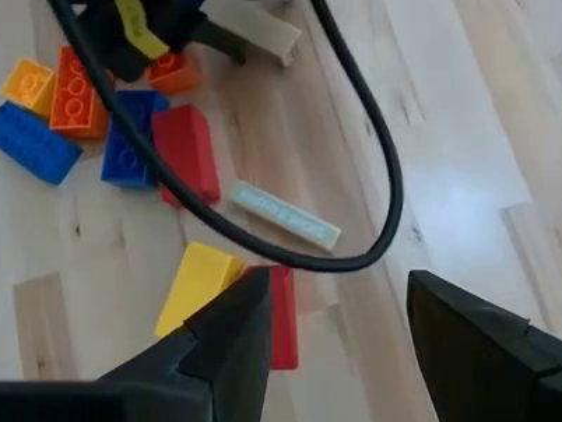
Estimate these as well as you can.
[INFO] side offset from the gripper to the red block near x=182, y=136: Left: 8.4 cm.
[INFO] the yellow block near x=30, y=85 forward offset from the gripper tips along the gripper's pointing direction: 24.2 cm.
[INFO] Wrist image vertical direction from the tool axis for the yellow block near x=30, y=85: Up.
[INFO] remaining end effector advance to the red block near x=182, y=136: 19.0 cm.
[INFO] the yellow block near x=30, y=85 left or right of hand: Left.
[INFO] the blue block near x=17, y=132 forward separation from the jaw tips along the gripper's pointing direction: 22.0 cm.
